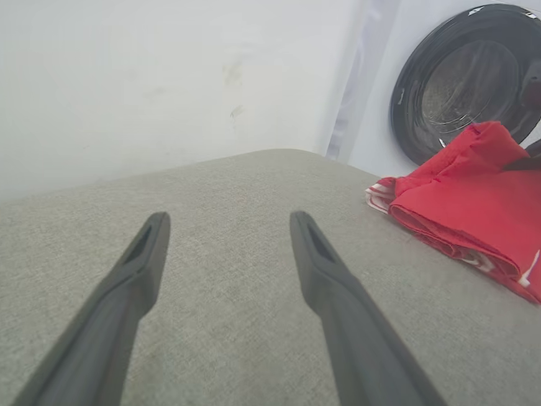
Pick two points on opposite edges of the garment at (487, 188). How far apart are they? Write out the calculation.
True size: about 13.8 cm
Edges: (450, 255), (514, 140)
Size in pixels = sqrt((514 - 450)^2 + (255 - 140)^2) = 132 px
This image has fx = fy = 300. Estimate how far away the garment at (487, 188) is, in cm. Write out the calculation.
Distance from the camera = focal length * true size / size in pixels = 300 * 13.8 / 132 = 31.4 cm
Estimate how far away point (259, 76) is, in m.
0.720
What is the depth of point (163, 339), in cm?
17.0
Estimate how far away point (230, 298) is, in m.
0.204
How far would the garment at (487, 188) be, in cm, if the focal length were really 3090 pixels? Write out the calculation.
Distance from the camera = focal length * true size / size in pixels = 3090 * 13.8 / 132 = 323.0 cm
